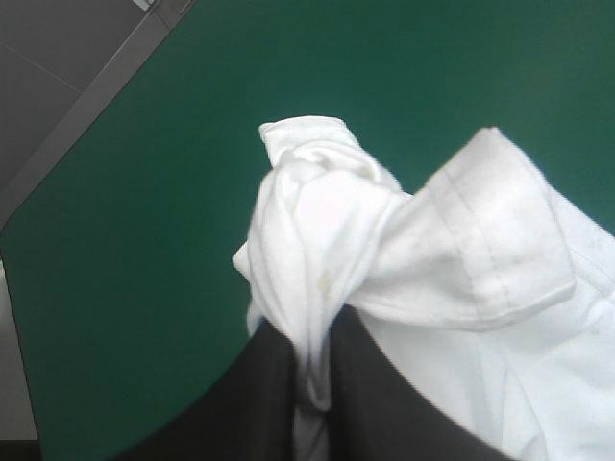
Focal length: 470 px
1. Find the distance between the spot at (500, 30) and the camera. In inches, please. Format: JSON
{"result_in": 14.3}
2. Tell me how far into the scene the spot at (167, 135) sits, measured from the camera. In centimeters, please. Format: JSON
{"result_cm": 52.2}
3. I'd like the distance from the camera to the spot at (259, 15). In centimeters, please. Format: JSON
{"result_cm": 51.8}
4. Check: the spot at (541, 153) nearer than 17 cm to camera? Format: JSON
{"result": false}
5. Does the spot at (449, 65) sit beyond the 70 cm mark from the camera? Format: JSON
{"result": false}
